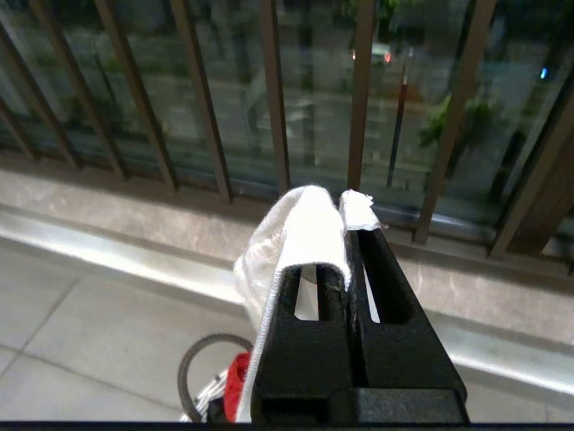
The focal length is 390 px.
In the comparison between the surface at x=534, y=295 and the surface at x=11, y=316, the closer to the camera is the surface at x=534, y=295.
From where the picture was taken, the surface at x=129, y=214 is about 35.0 inches away.
The distance from the camera to the surface at x=150, y=317 minus the distance to the surface at x=466, y=180 comes out to 15.4 inches.
Between the surface at x=296, y=163 and the surface at x=51, y=115, the one that lies farther from the camera is the surface at x=51, y=115.
Straight-line distance, the surface at x=11, y=316 to the surface at x=534, y=295: 49.3 inches.
